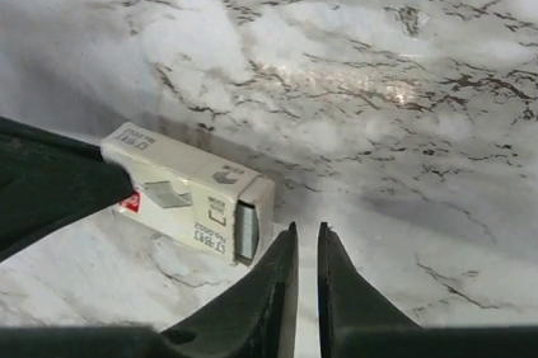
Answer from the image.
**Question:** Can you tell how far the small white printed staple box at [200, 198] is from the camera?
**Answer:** 16.2 centimeters

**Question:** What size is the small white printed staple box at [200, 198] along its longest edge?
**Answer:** 5.4 centimeters

